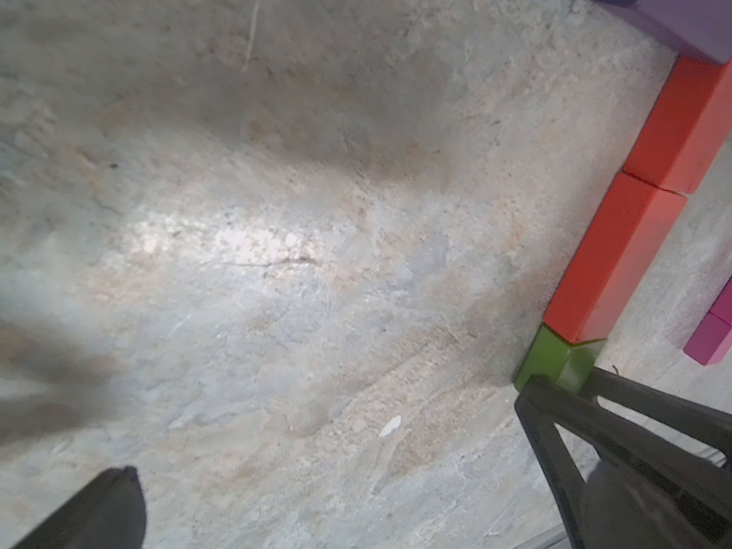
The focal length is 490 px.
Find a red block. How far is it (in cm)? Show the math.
Location: (640, 211)
Endpoints: (567, 341), (653, 186)
Size in the image = √((653 - 567)² + (341 - 186)²) = 177 px
Physical size ≈ 6.0 cm
Distance from the camera = focal length × physical size / size in the image = 490 × 6.0 / 177 = 16.6 cm
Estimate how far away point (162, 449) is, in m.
0.113
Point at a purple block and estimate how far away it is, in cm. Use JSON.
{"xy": [693, 7], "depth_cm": 12.4}
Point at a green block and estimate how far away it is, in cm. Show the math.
Location: (562, 362)
Endpoints: (529, 351), (586, 377)
Size in the image = √((586 - 529)² + (377 - 351)²) = 63 px
Physical size ≈ 2.5 cm
Distance from the camera = focal length × physical size / size in the image = 490 × 2.5 / 63 = 19.4 cm
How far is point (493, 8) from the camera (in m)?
0.108
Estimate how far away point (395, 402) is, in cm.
15.8
